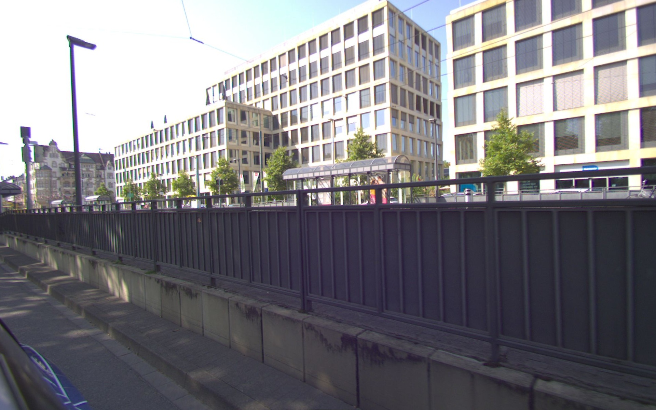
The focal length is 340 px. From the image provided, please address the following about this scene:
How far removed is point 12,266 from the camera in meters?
9.08

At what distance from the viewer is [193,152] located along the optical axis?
2717 inches

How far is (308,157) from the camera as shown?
62.7 meters

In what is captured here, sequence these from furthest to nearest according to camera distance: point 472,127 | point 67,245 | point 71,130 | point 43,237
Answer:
point 472,127, point 43,237, point 67,245, point 71,130

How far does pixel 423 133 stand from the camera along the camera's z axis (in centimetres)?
6026

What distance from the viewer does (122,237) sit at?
539 centimetres

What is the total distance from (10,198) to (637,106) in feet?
155

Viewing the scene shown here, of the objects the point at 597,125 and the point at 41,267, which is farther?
the point at 597,125

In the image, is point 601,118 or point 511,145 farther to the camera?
point 601,118

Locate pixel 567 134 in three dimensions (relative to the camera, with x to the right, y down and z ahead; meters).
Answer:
(20.55, -5.62, 28.60)

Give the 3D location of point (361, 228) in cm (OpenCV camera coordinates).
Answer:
(175, 106, 1534)

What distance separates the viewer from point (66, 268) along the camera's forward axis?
7.21 m

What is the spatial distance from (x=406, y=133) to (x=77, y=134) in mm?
52274

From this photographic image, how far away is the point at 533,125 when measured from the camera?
1188 inches

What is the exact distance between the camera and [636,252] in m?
1.41

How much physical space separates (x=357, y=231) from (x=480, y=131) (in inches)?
957

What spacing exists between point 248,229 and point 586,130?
91.3 ft

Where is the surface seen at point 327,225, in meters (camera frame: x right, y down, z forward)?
(0.24, 1.02, 16.64)

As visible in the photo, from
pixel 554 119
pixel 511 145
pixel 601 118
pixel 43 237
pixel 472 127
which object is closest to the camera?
pixel 43 237

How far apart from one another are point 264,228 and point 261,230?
2.12 meters

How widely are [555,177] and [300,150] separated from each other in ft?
142

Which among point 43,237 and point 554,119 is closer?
point 43,237

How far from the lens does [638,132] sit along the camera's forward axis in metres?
25.5
